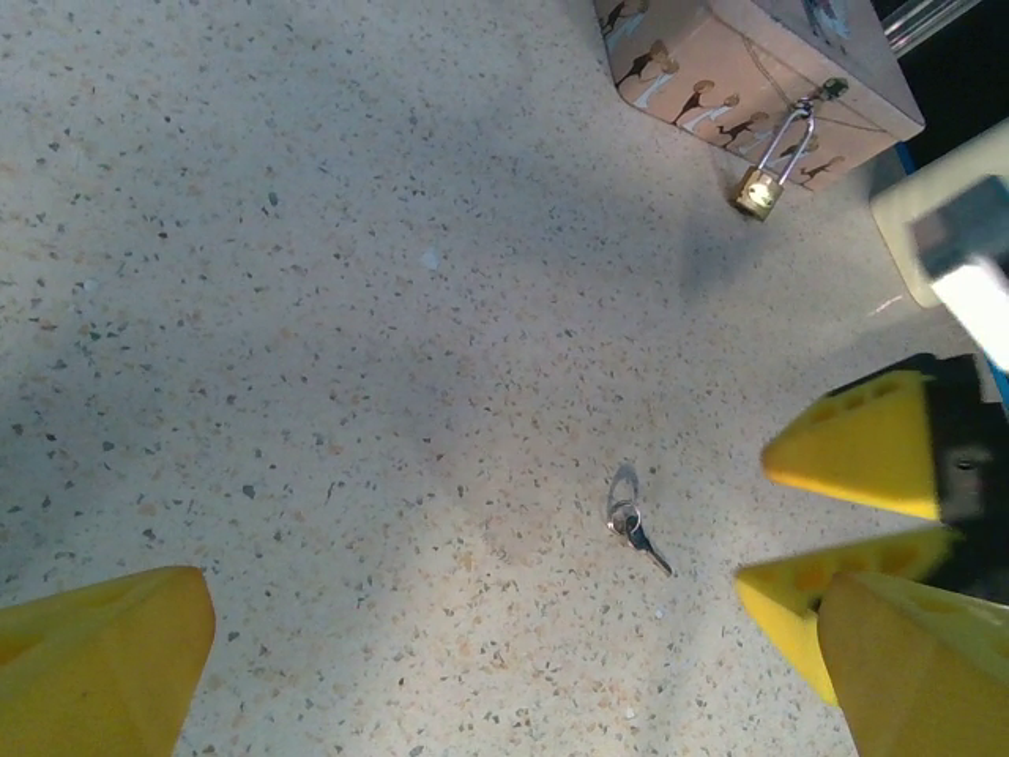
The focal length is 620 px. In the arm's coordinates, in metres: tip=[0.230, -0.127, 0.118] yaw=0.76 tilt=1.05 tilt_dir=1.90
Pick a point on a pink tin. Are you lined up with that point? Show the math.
Pink tin: at (741, 81)
Where the gripper would land, going straight down: (290, 629)
Gap right in the image ≈ 0.211 m
Gap up in the image ≈ 0.318 m
Image right, in the arm's axes = (cos(yaw), sin(yaw)) = (cos(0.76), sin(0.76)) = (0.725, 0.689)
Image up, in the arm's axes = (-sin(yaw), cos(yaw)) = (-0.689, 0.725)
Move = gap right × image right + gap up × image up = 0.211 × (0.725, 0.689) + 0.318 × (-0.689, 0.725) = (-0.066, 0.376) m
Target = tip + move = (0.230, -0.127) + (-0.066, 0.376) = (0.164, 0.249) m
Distance to move = √((-0.066)² + 0.376²) = 0.382 m
Lined up (within 0.02 m)? 0.382 ≥ 0.02, so no
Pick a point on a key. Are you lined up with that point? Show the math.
Key: at (632, 521)
Where the gripper would land, going straight down: (290, 629)
Gap right in the image ≈ 0.141 m
Gap up in the image ≈ 0.048 m
Image right, in the arm's axes = (cos(yaw), sin(yaw)) = (cos(0.76), sin(0.76)) = (0.725, 0.689)
Image up, in the arm's axes = (-sin(yaw), cos(yaw)) = (-0.689, 0.725)
Move = gap right × image right + gap up × image up = 0.141 × (0.725, 0.689) + 0.048 × (-0.689, 0.725) = (0.069, 0.132) m
Target = tip + move = (0.230, -0.127) + (0.069, 0.132) = (0.299, 0.005) m
Distance to move = √(0.069² + 0.132²) = 0.149 m
Lined up (within 0.02 m)? 0.149 ≥ 0.02, so no
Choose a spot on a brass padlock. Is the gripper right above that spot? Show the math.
Brass padlock: at (760, 193)
Where the gripper would land, going straight down: (290, 629)
Gap right in the image ≈ 0.265 m
Gap up in the image ≈ 0.279 m
Image right, in the arm's axes = (cos(yaw), sin(yaw)) = (cos(0.76), sin(0.76)) = (0.725, 0.689)
Image up, in the arm's axes = (-sin(yaw), cos(yaw)) = (-0.689, 0.725)
Move = gap right × image right + gap up × image up = 0.265 × (0.725, 0.689) + 0.279 × (-0.689, 0.725) = (0.000, 0.385) m
Target = tip + move = (0.230, -0.127) + (0.000, 0.385) = (0.230, 0.258) m
Distance to move = √(0.000² + 0.385²) = 0.385 m
Lined up (within 0.02 m)? 0.385 ≥ 0.02, so no
